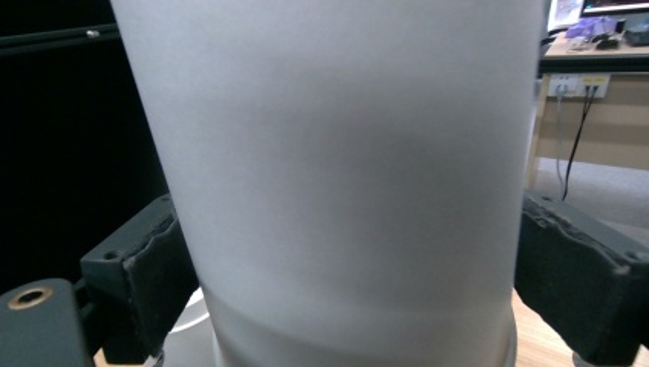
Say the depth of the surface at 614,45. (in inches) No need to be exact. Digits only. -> 46
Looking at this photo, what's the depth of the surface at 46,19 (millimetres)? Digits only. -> 812
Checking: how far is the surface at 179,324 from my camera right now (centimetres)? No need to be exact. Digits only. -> 16
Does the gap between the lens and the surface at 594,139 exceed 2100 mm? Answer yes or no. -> no
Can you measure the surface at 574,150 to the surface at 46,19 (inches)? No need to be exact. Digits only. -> 69
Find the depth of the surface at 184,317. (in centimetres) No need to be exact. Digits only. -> 16
